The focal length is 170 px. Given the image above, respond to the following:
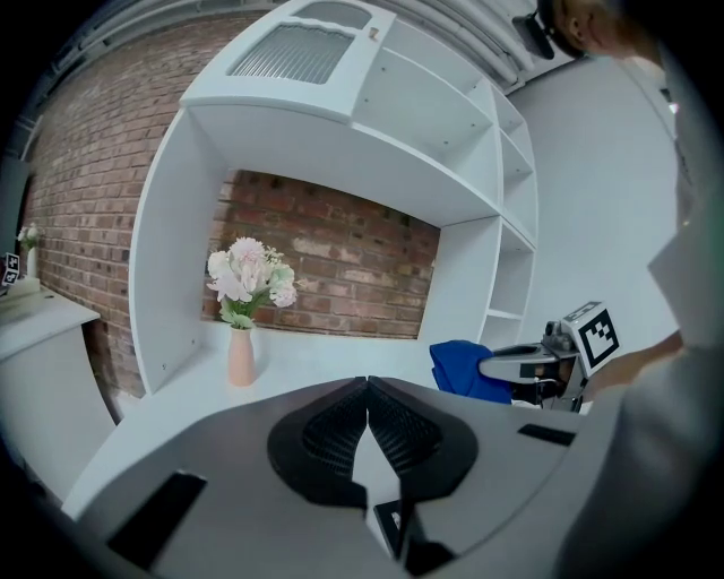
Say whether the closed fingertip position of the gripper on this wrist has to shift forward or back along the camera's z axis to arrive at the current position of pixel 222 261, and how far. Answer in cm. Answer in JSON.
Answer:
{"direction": "forward", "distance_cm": 9.7}

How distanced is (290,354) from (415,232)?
60.5 centimetres

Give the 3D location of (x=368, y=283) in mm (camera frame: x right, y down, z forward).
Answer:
(10, -29, 593)

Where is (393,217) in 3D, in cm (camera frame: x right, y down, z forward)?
(10.0, -26.7, 58.6)

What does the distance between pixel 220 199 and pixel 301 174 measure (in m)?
0.28

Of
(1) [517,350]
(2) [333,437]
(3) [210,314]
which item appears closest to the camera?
(2) [333,437]

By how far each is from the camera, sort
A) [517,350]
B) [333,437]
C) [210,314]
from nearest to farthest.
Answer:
1. [333,437]
2. [517,350]
3. [210,314]

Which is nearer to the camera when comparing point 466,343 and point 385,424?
point 385,424

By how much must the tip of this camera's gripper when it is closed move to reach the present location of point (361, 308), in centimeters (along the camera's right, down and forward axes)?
(-2.1, 0.5, 48.8)

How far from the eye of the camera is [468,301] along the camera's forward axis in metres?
0.43

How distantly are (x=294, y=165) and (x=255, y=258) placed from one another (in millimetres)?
264

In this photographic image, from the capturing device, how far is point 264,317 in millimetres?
491

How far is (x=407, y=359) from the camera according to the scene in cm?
59.7

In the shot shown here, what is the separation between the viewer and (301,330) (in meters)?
0.54

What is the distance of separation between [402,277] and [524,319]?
1.563 ft

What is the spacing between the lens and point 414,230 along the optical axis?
62.3 centimetres

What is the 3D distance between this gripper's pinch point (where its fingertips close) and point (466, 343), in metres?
0.20

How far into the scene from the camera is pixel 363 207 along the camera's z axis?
21.40 inches

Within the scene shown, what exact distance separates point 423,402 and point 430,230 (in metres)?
0.69

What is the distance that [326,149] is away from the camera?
273mm

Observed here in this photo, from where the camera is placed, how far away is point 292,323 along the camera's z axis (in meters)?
0.52

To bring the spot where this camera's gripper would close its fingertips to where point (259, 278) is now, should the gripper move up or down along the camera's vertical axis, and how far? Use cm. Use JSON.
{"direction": "up", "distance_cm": 7.2}

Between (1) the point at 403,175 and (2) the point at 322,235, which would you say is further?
(2) the point at 322,235

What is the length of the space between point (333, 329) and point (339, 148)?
1.671 feet

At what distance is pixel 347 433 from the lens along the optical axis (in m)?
0.08

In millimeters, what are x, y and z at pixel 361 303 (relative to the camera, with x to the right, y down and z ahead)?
(-13, 42, 595)

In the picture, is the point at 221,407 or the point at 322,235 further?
the point at 322,235
